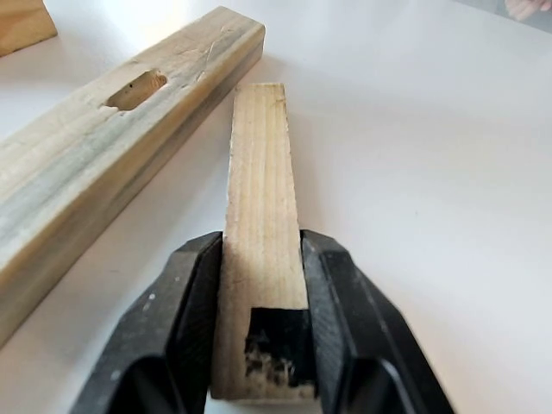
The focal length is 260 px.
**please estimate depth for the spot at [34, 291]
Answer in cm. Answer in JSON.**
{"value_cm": 7.7}

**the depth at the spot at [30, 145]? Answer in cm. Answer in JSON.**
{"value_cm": 8.9}

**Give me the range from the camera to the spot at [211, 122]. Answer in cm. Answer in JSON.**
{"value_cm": 14.0}

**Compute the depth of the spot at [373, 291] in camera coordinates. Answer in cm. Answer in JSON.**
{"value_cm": 6.2}

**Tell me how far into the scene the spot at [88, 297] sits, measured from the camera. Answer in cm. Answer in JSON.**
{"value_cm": 8.5}

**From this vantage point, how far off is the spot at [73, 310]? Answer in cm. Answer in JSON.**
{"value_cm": 8.2}

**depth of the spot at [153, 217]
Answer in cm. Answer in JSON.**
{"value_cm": 10.4}

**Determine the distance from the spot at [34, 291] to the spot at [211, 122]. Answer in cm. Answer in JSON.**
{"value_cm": 10.4}

